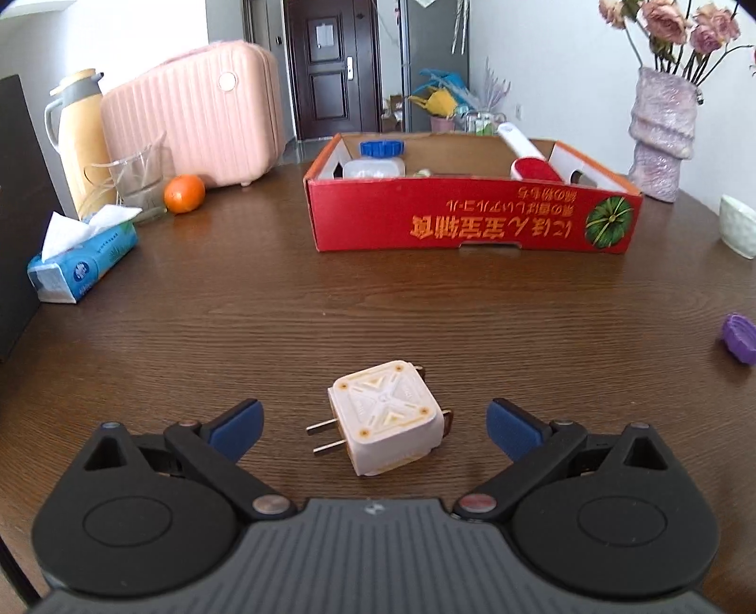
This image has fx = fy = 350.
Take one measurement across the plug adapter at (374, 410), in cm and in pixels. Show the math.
Real size ~ 4.9 cm
Opposite edges: (359, 371), (396, 468)
Apparent size = sqrt((396 - 359)**2 + (468 - 371)**2) = 104 px
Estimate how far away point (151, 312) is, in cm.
27.0
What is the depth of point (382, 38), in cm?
347.5
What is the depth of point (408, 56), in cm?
234.5
